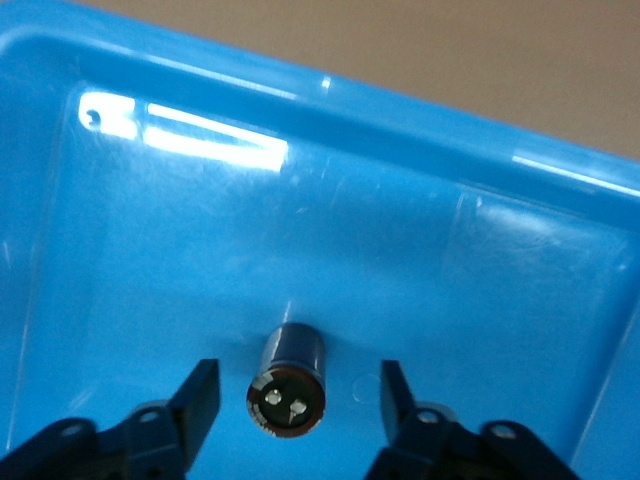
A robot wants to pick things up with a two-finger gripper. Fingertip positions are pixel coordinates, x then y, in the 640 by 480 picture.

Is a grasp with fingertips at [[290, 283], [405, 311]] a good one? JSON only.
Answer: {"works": false, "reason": "misses"}

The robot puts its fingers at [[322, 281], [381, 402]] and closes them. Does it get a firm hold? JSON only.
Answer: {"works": false, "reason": "slips"}

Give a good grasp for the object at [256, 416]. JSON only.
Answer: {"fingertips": [[236, 356], [349, 376]]}

